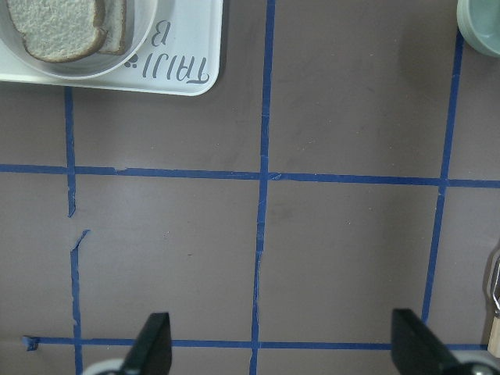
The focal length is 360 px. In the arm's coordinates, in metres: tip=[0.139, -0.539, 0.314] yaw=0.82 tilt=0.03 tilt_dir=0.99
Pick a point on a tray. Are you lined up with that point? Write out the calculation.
Tray: at (176, 62)
Going straight down, the gripper lands at: (253, 206)
Offset right in the image ≈ -0.091 m
Offset up in the image ≈ 0.181 m
Image right, in the arm's axes = (cos(yaw), sin(yaw)) = (cos(0.82), sin(0.82)) = (0.682, 0.731)
Image up, in the arm's axes = (-sin(yaw), cos(yaw)) = (-0.731, 0.682)
Move = offset right × image right + offset up × image up = -0.091 × (0.682, 0.731) + 0.181 × (-0.731, 0.682) = (-0.194, 0.057) m
New position = tip + move = (0.139, -0.539) + (-0.194, 0.057) = (-0.055, -0.482) m
Length of the move = √((-0.194)² + 0.057²) = 0.202 m
Lined up (within 0.02 m)? 0.202 ≥ 0.02, so no
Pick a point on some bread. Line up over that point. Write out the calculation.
Bread: at (61, 30)
Going straight down, the gripper lands at: (253, 206)
Offset right in the image ≈ -0.210 m
Offset up in the image ≈ 0.209 m
Image right, in the arm's axes = (cos(yaw), sin(yaw)) = (cos(0.82), sin(0.82)) = (0.682, 0.731)
Image up, in the arm's axes = (-sin(yaw), cos(yaw)) = (-0.731, 0.682)
Move = offset right × image right + offset up × image up = -0.210 × (0.682, 0.731) + 0.209 × (-0.731, 0.682) = (-0.296, -0.011) m
New position = tip + move = (0.139, -0.539) + (-0.296, -0.011) = (-0.157, -0.550) m
Length of the move = √((-0.296)² + (-0.011)²) = 0.296 m
Lined up to begin with (within 0.02 m)? 0.296 ≥ 0.02, so no
